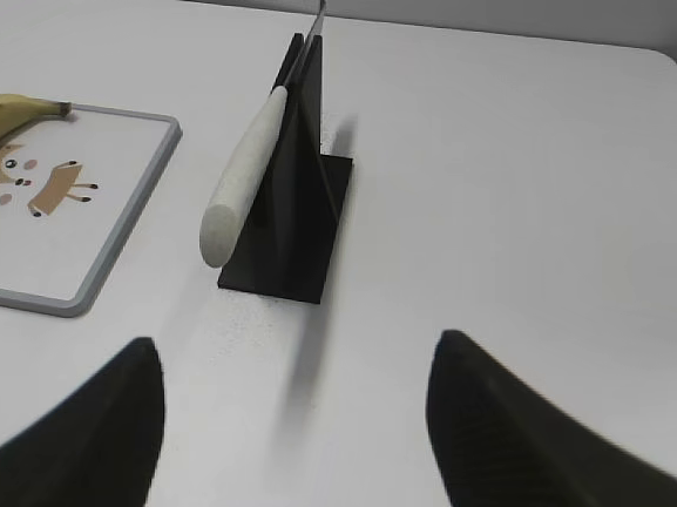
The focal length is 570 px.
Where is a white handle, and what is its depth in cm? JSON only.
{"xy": [229, 205], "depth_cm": 27.9}
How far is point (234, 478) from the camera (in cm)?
34.4
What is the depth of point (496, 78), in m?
0.59
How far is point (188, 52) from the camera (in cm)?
62.0
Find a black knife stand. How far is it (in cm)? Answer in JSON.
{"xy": [286, 240], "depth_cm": 41.3}
